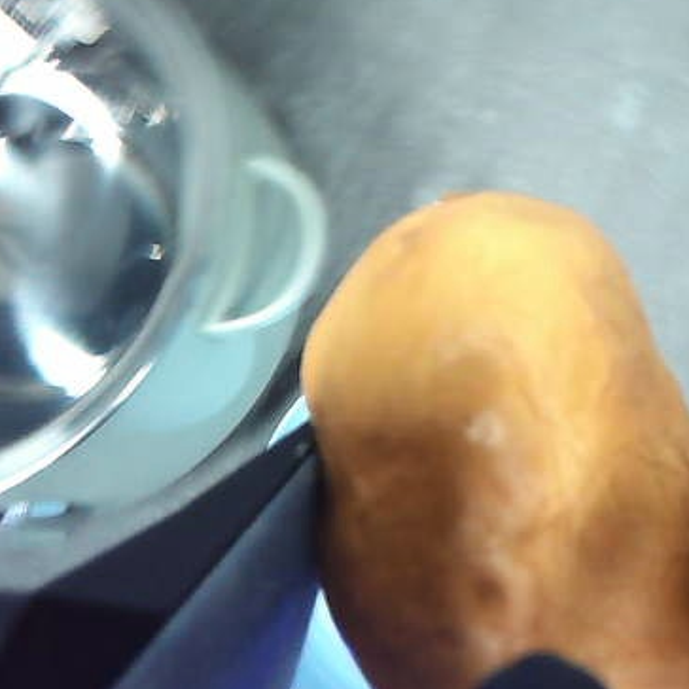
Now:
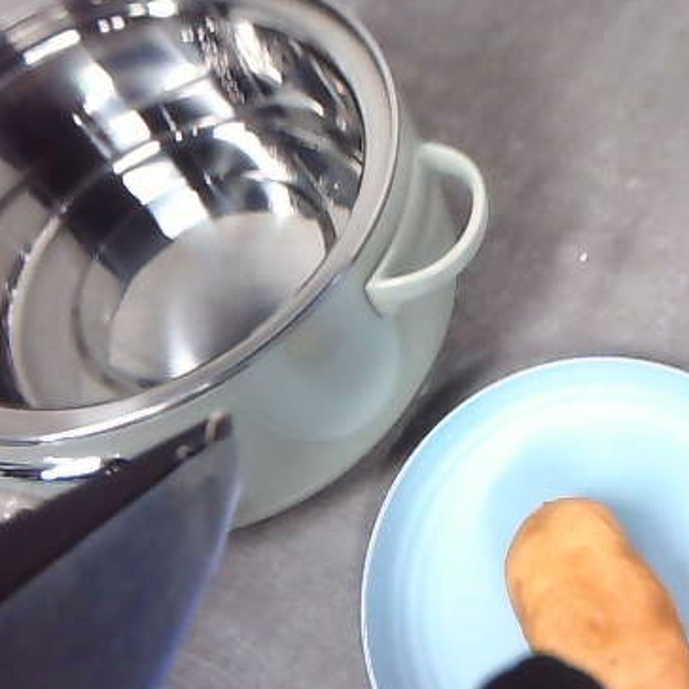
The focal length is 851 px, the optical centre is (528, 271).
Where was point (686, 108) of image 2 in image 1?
[546, 23]
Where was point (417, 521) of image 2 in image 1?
hidden
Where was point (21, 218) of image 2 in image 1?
out of view
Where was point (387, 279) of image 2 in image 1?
[224, 317]
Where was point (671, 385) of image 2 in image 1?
hidden
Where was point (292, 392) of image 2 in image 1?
[139, 430]
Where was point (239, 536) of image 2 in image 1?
on the gripper
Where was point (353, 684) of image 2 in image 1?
hidden
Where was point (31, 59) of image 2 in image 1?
out of view
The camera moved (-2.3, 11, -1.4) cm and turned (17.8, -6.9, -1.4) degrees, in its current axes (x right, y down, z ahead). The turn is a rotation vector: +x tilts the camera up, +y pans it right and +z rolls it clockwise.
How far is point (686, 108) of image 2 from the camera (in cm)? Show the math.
Match in image 1: (546, 23)
Lens distortion: small
With the camera's turn undone = (546, 23) rotated by (-17.8, 6.9, 1.4) degrees = (650, 295)
Disparity in y = 295 - 108 = 187 px
Pixels from centre = 295 - 271 = 24 px
Depth = (focal length · move down - pixels from centre · move ahead) / disparity = (851 · 11 - 24 · (-1.4)) / 187 = (9361 - (-33.6)) / 187 = 9394.6 / 187 = 50.2 cm
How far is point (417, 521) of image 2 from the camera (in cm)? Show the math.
Match in image 1: hidden, so can't triangulate
Depth by eye ≈ 37.7 cm
